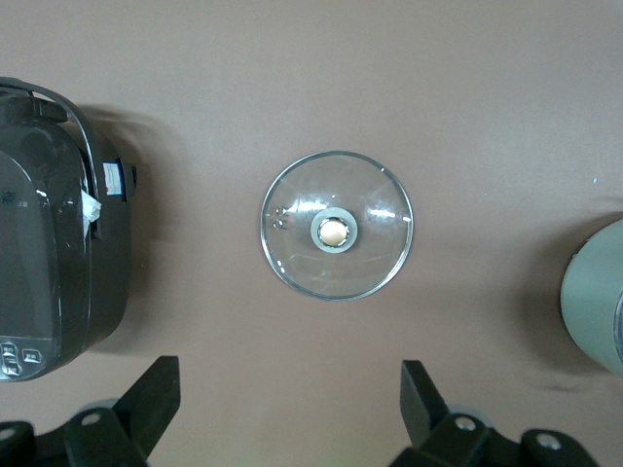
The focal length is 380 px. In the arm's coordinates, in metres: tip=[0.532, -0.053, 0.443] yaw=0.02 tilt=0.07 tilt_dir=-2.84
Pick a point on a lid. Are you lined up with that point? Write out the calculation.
Lid: at (336, 209)
Going straight down, the gripper lands at: (327, 250)
Gap right in the image ~ 0.013 m
Gap up in the image ~ 0.059 m
Image right, in the arm's axes = (cos(yaw), sin(yaw)) = (cos(0.02), sin(0.02)) = (1.000, 0.020)
Image up, in the arm's axes = (-sin(yaw), cos(yaw)) = (-0.020, 1.000)
Move = gap right * image right + gap up * image up = 0.013 * (1.000, 0.020) + 0.059 * (-0.020, 1.000) = (0.012, 0.059) m
Goal = tip + move = (0.532, -0.053) + (0.012, 0.059) = (0.544, 0.006) m
Distance to move = sqrt(0.012**2 + 0.059**2) = 0.060 m
Lined up (within 0.02 m)? 0.060 >= 0.02, so no
